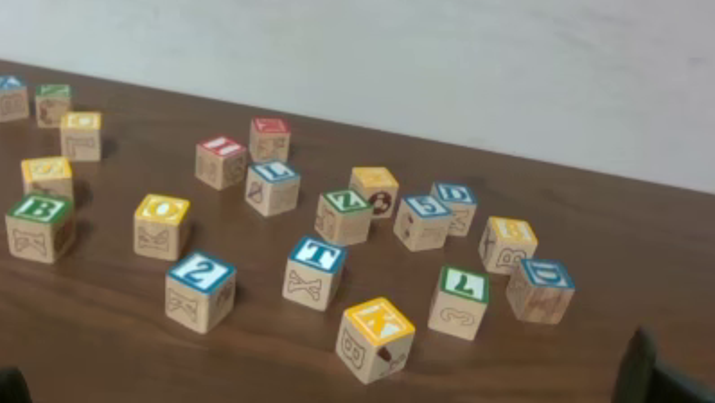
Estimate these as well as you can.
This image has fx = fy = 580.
The spot at pixel (697, 324) is how far from the camera? Answer: 421 mm
The spot at pixel (26, 218) is how far from the camera? Answer: 336 mm
The spot at pixel (234, 90) is how far from the camera? Answer: 609 mm
